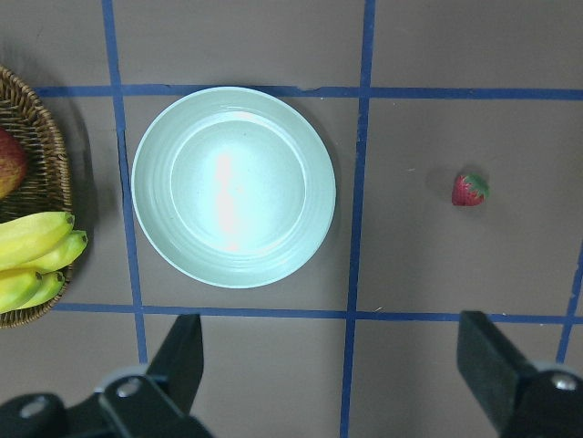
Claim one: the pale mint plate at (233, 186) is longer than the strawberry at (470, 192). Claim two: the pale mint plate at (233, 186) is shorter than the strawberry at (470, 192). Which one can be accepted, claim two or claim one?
claim one
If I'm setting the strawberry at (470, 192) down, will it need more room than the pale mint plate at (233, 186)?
no
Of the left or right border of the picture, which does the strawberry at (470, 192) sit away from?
left
